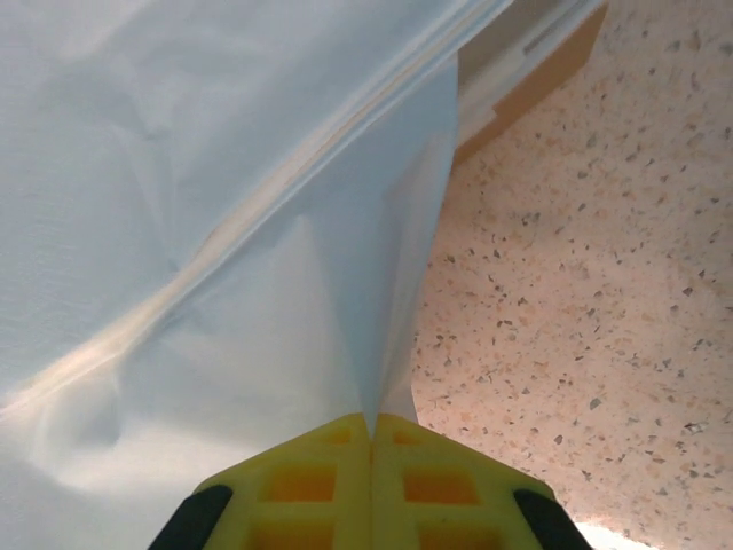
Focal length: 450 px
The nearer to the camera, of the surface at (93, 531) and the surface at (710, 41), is the surface at (710, 41).
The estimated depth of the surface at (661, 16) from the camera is 146 mm.
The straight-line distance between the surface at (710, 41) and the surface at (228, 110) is 159 mm.
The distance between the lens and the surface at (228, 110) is 151 mm.
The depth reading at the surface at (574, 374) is 161 mm.
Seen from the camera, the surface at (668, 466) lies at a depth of 153 mm.
